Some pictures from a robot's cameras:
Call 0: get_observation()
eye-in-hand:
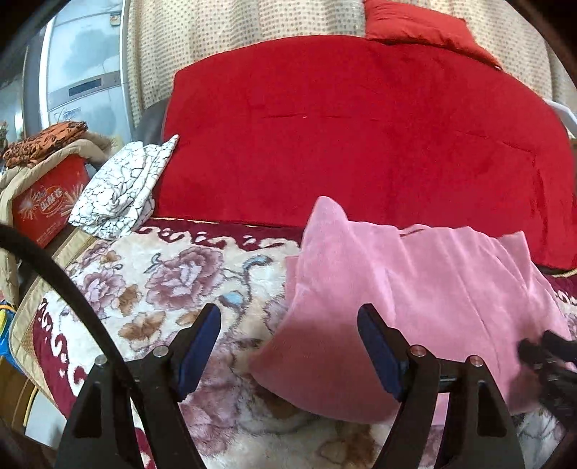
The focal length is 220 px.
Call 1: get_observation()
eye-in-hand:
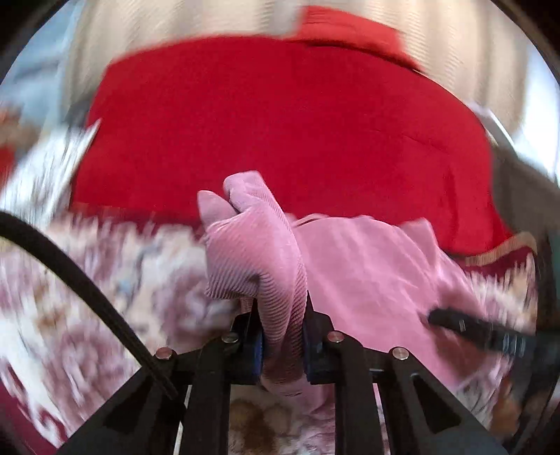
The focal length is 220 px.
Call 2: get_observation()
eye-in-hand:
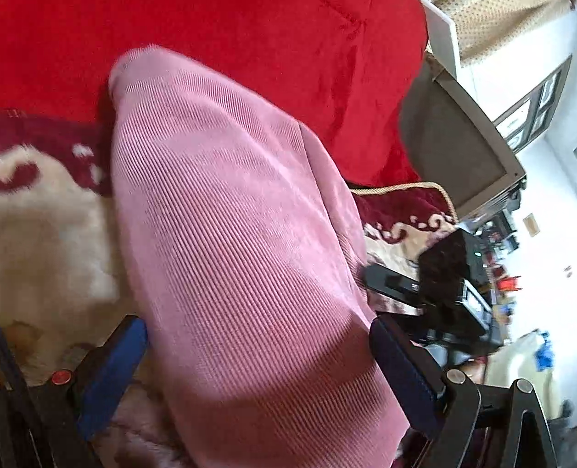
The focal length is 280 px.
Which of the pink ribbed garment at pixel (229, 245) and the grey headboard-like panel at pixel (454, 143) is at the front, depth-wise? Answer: the pink ribbed garment
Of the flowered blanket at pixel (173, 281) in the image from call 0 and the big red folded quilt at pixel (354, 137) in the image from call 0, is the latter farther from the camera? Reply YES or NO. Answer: YES
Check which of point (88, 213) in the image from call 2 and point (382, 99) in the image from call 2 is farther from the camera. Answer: point (382, 99) in the image from call 2
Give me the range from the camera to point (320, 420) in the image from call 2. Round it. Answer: approx. 9 centimeters
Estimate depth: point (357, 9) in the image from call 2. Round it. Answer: approx. 35 centimeters
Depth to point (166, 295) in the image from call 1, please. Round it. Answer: approx. 19 centimeters
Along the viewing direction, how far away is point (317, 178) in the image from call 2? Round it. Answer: approx. 21 centimeters
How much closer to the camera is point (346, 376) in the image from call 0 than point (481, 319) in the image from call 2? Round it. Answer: 3 centimeters
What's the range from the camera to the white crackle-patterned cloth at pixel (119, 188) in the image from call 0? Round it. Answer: approx. 42 centimeters
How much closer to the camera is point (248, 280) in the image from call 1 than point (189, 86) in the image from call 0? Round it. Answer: 42 centimeters
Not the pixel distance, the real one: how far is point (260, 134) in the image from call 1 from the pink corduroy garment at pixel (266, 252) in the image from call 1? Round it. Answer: approx. 37 centimeters
